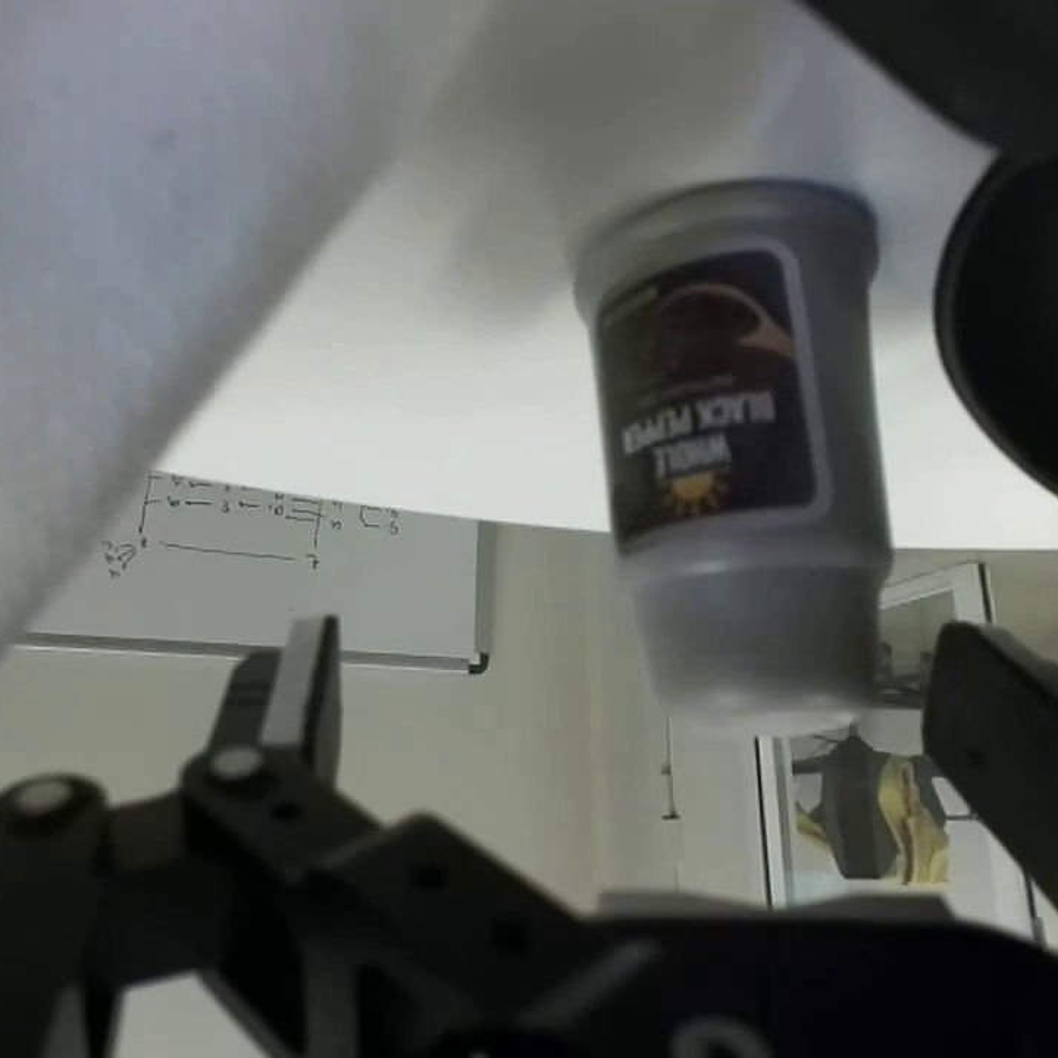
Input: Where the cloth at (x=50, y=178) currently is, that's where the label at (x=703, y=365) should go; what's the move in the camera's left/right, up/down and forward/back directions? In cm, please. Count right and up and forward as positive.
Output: [-6.3, 0.2, -7.3]
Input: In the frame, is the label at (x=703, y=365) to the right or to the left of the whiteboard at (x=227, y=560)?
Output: right
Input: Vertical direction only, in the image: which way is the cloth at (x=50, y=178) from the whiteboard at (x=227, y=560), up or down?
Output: up
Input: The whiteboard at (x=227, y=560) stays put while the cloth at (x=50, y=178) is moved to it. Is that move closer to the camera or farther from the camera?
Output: farther
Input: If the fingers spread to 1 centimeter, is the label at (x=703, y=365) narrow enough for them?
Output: nope
